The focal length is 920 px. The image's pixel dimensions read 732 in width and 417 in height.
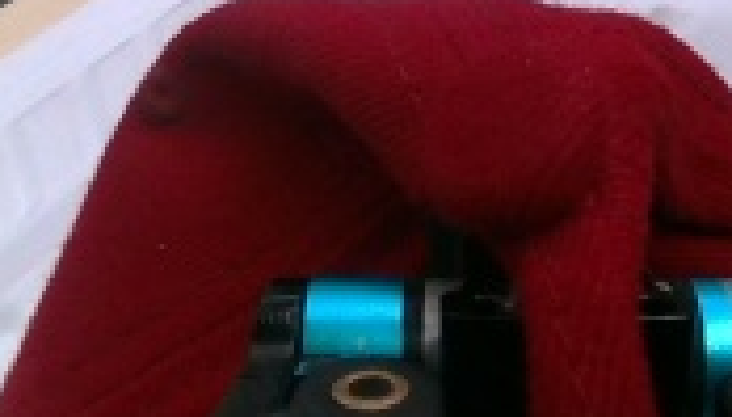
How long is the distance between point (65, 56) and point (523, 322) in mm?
470

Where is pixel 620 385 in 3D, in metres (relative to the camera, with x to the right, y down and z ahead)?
(0.022, 0.015, 0.078)

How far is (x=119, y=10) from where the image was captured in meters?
0.544

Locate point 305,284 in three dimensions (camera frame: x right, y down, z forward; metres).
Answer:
(-0.006, 0.008, 0.093)

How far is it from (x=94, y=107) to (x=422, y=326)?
32.2cm

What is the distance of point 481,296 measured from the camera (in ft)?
0.293

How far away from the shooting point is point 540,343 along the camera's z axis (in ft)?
0.269

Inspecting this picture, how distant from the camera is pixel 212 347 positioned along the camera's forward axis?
0.121 meters

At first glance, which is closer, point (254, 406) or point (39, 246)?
point (254, 406)

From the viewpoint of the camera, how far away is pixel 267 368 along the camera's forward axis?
86mm

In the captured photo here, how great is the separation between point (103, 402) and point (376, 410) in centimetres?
6.2

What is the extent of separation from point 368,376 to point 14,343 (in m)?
0.315

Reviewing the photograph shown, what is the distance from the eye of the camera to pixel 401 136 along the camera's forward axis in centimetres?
9.3

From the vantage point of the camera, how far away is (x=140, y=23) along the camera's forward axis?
0.534 metres

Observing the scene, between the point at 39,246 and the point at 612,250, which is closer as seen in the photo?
the point at 612,250

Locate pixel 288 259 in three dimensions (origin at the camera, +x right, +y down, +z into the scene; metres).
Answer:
(-0.010, 0.007, 0.125)

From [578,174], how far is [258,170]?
5.2cm

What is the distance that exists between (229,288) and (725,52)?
1.372ft

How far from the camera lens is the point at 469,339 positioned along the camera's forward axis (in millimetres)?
86

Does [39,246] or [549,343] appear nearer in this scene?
[549,343]

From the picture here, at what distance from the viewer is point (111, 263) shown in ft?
0.428
